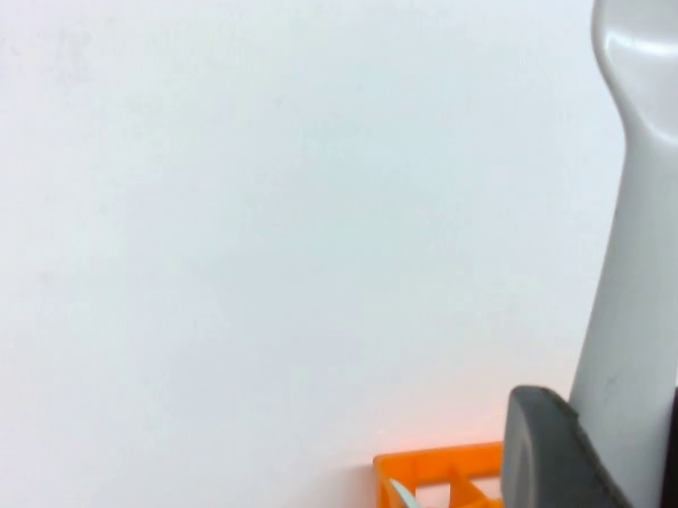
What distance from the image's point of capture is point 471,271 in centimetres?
55.6

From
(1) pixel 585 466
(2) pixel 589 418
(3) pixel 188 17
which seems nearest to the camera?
(1) pixel 585 466

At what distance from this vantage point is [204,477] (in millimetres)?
553

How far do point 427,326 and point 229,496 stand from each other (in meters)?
0.214

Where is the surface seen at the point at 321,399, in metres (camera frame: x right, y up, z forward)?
(-0.014, -0.118, 0.558)

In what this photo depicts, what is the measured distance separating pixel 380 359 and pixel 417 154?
0.552ft

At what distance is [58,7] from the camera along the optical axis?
0.449 meters

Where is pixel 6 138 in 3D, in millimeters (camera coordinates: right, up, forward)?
(-220, 76, 461)

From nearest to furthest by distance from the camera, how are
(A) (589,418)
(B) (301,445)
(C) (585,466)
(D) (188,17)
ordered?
(C) (585,466)
(A) (589,418)
(D) (188,17)
(B) (301,445)

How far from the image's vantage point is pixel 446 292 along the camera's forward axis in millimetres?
556

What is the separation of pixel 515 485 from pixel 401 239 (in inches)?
17.18

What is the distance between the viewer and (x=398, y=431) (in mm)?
581

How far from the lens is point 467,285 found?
1.833 feet

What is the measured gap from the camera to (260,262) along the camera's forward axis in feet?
1.693

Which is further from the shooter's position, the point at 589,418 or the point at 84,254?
the point at 84,254

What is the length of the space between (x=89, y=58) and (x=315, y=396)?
0.986 feet

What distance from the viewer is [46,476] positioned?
1.717 feet

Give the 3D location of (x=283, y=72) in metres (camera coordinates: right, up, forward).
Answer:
(-0.039, 0.128, 0.486)

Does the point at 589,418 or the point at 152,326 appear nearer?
the point at 589,418

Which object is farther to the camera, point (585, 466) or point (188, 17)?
point (188, 17)

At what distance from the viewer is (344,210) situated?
20.44 inches

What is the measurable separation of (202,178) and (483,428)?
1.060ft
